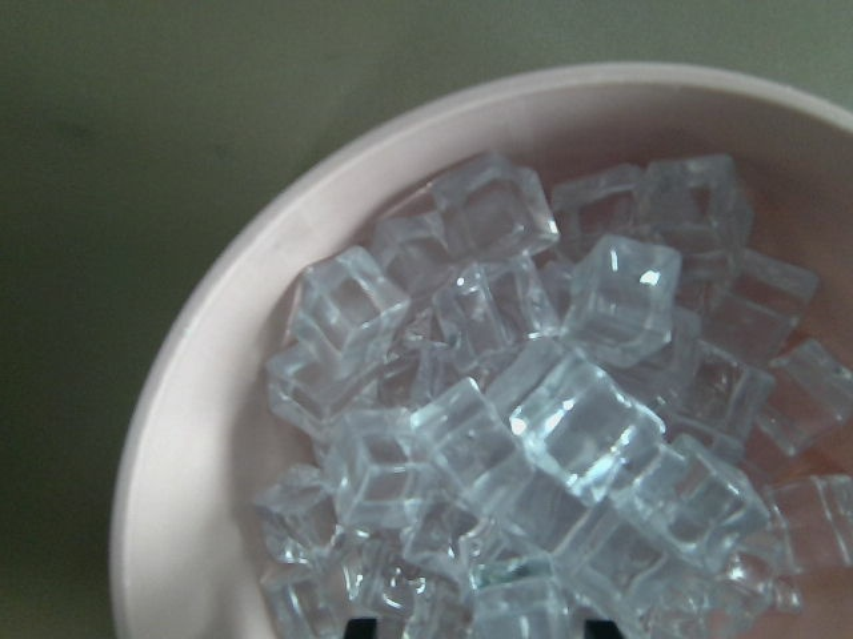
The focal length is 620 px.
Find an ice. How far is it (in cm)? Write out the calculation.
Position in the image: (627, 280)
Opposite edges: (612, 364), (631, 240)
Span in pixels = sqrt((631 - 612)^2 + (364 - 240)^2) = 125 px
Actual span ≈ 3.1 cm
Distance from the camera = focal length * actual span / span in pixels = 620 * 3.1 / 125 = 15.4 cm
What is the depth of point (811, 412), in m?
0.17
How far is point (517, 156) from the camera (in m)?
0.15
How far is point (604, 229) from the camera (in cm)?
15.6
